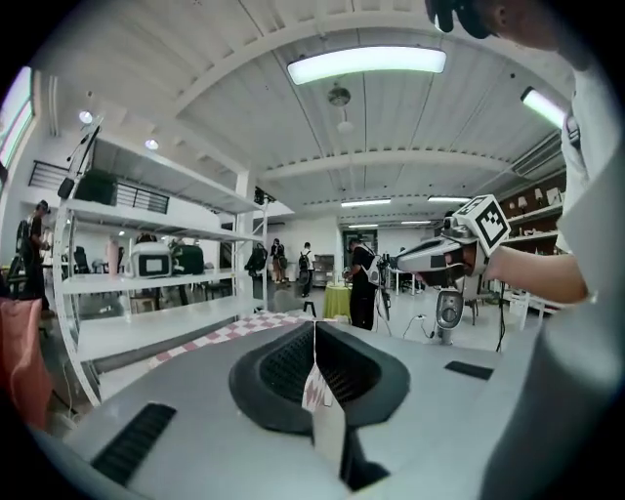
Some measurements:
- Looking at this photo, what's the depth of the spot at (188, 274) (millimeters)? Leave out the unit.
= 1004
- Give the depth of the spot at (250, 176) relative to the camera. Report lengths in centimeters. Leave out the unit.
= 227.7
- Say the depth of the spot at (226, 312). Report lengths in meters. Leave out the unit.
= 1.349
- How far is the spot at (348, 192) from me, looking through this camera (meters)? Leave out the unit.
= 3.723
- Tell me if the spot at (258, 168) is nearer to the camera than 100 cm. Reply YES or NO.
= NO.
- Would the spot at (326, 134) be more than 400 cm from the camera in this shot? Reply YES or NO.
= NO.
